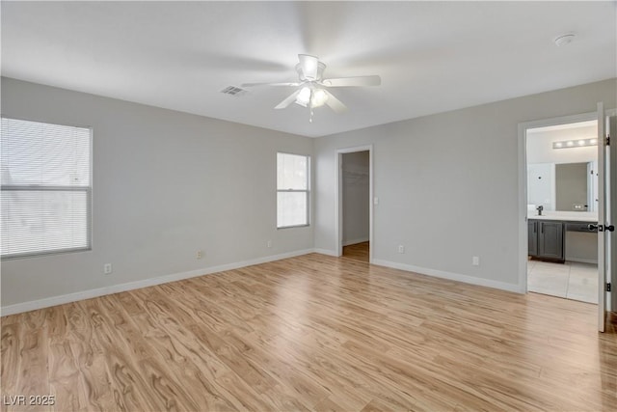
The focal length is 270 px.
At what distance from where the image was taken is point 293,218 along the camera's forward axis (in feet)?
19.1

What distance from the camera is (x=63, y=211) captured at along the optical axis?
324cm

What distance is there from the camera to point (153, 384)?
72.7 inches

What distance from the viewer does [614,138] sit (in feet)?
9.52

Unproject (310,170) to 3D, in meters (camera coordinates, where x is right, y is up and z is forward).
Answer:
(0.05, 0.81, 6.07)

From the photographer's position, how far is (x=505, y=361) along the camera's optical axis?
81.7 inches

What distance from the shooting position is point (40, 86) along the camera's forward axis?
3.08 metres

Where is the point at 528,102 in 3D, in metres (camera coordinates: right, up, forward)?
(2.83, 1.33, 3.44)

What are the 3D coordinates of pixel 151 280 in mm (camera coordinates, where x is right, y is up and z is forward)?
(-2276, -1079, 3879)

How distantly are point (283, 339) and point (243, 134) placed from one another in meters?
3.62

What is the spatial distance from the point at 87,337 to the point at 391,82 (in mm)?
3998

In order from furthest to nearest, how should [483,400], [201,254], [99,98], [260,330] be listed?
[201,254]
[99,98]
[260,330]
[483,400]

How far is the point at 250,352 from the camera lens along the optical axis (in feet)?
7.29

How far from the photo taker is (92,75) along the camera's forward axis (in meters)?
2.86

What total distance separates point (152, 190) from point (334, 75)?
9.77ft

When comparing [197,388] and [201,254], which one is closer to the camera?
[197,388]

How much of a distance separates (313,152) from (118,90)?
3761 millimetres

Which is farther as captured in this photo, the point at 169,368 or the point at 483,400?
the point at 169,368

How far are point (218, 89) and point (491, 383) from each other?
379 centimetres

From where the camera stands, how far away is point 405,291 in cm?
360

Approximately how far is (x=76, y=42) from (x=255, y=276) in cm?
344

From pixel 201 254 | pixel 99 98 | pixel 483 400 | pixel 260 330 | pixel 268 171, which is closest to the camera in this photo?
pixel 483 400

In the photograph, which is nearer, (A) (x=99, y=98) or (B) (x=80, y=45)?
(B) (x=80, y=45)
